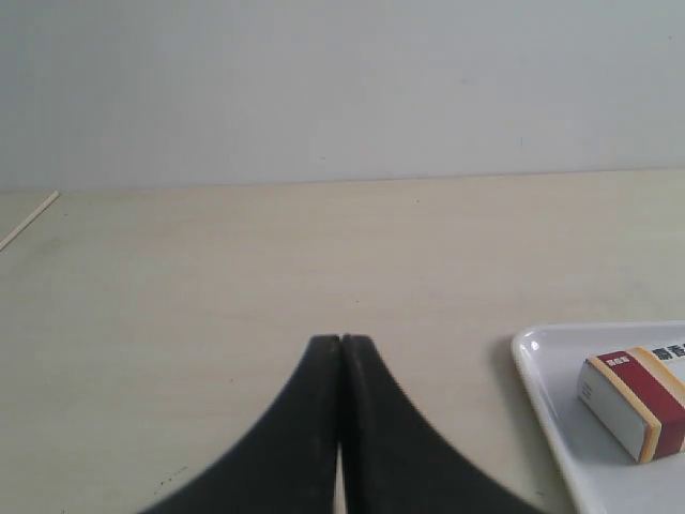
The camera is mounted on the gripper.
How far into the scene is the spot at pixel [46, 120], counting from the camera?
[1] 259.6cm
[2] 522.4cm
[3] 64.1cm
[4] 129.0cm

[3] 64.1cm

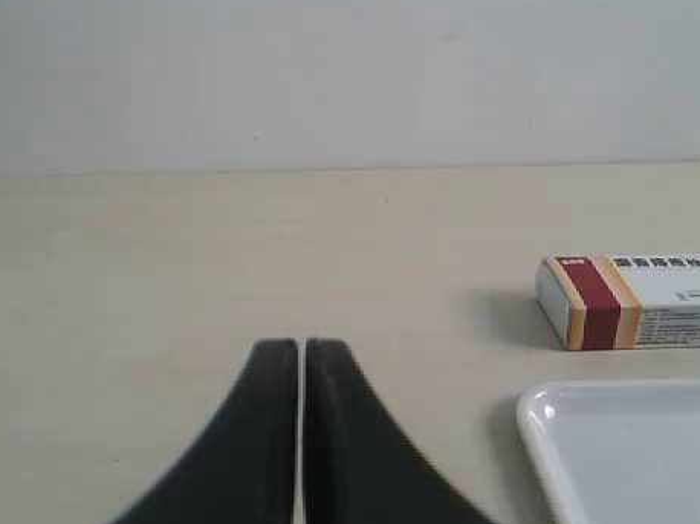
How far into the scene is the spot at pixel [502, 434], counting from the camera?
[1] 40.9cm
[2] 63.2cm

[1] 40.9cm

